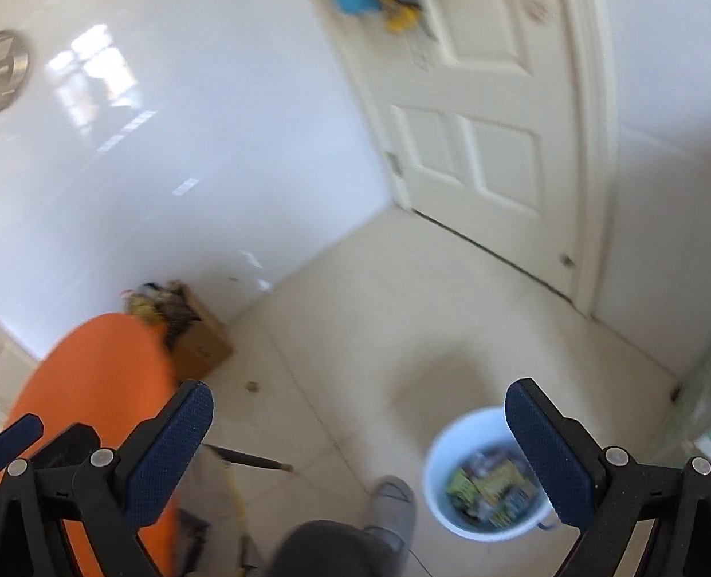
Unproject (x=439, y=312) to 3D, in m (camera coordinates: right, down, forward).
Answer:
(0.277, 0.079, 1.141)

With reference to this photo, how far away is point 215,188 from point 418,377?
0.97 meters

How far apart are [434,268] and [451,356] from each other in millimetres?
383

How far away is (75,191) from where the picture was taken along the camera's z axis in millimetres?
920

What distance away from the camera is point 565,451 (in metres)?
0.07

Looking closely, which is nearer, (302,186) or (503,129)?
(503,129)

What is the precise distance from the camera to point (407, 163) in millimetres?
1321

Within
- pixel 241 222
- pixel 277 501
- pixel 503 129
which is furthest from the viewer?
pixel 241 222

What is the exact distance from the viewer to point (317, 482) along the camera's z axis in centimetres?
88.6

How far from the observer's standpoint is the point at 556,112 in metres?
0.60

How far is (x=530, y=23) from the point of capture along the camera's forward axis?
47.8 cm

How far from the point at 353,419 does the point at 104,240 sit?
1.08 metres

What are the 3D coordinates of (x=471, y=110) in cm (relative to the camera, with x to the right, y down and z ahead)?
(31.3, -47.6, 82.7)

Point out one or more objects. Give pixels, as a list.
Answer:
- pale bucket [442,498]

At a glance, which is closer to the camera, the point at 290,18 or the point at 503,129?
the point at 503,129

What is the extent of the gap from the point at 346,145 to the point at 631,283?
1170mm

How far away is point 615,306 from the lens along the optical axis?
77.5cm

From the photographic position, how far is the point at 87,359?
413mm
